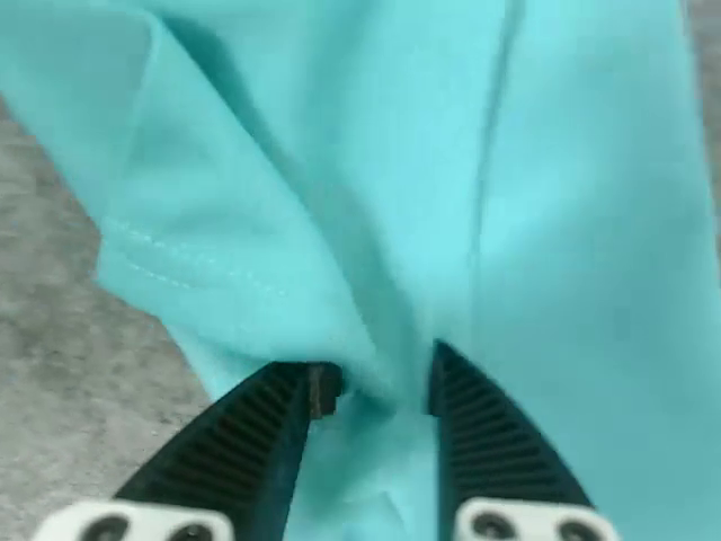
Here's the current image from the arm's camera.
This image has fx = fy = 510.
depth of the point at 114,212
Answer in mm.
119 mm
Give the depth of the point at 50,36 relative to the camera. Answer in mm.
104 mm
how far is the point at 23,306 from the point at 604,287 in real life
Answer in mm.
152 mm
